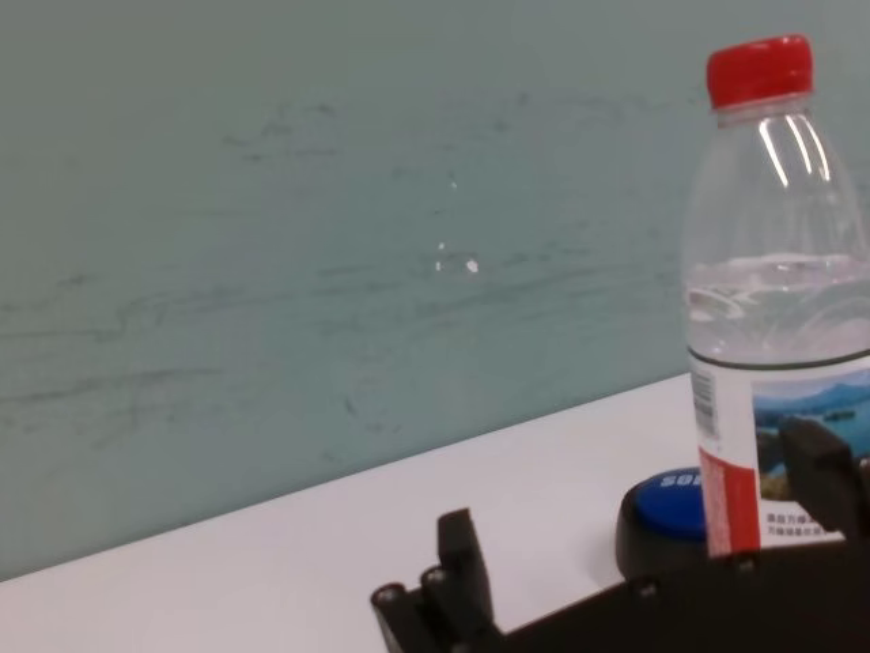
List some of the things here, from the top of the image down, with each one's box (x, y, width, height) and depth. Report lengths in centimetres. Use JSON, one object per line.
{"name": "clear plastic water bottle", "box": [682, 35, 188, 520], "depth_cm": 26.2}
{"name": "blue and black button", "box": [616, 468, 91, 110], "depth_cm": 36.1}

